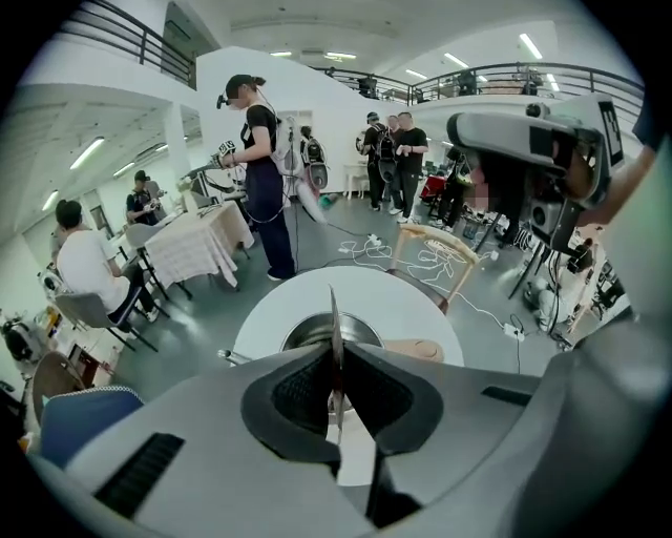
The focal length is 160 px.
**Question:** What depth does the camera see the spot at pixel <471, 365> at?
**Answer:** 85.0 centimeters

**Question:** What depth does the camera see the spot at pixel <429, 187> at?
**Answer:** 264.8 centimeters

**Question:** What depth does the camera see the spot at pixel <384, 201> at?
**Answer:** 325.5 centimeters

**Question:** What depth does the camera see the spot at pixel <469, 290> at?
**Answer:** 133.5 centimeters

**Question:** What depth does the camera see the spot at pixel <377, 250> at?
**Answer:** 190.7 centimeters

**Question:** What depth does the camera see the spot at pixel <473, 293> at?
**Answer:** 130.5 centimeters

